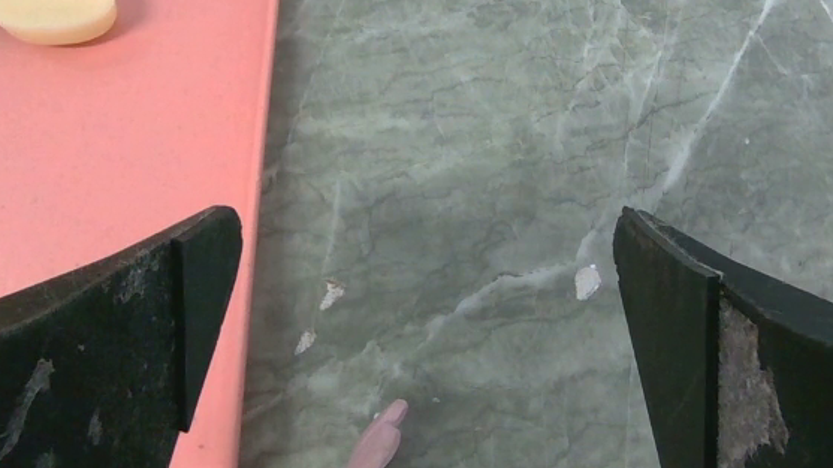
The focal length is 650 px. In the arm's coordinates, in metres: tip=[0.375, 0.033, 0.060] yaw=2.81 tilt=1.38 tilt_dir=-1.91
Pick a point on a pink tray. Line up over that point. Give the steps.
Pink tray: pixel (6, 154)
Where the gripper would land: (425, 291)
Gap right in the image ≈ -0.134 m
Gap up in the image ≈ 0.039 m
Image right, in the arm's axes = (cos(yaw), sin(yaw)) = (cos(2.81), sin(2.81)) = (-0.946, 0.326)
Image up, in the arm's axes = (-sin(yaw), cos(yaw)) = (-0.326, -0.946)
Move = gap right · image right + gap up · image up = -0.134 · (-0.946, 0.326) + 0.039 · (-0.326, -0.946) = (0.114, -0.081) m
Target = tip + move = (0.375, 0.033) + (0.114, -0.081) = (0.489, -0.048) m
Length of the move = √(0.114² + (-0.081)²) = 0.140 m
Lined up already (within 0.02 m)? 0.140 ≥ 0.02, so no
